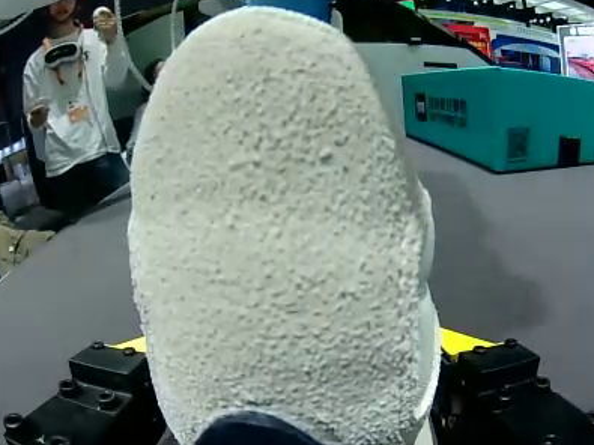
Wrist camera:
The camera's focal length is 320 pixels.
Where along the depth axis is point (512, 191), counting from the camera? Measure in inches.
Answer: 11.6 inches
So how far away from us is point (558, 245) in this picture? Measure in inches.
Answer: 7.2 inches
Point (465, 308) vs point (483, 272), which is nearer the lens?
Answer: point (465, 308)
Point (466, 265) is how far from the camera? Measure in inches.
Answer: 7.5 inches
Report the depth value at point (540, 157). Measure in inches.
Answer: 13.5 inches
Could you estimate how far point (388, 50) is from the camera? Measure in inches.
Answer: 90.7 inches
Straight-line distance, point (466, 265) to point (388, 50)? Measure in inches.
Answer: 104.3 inches
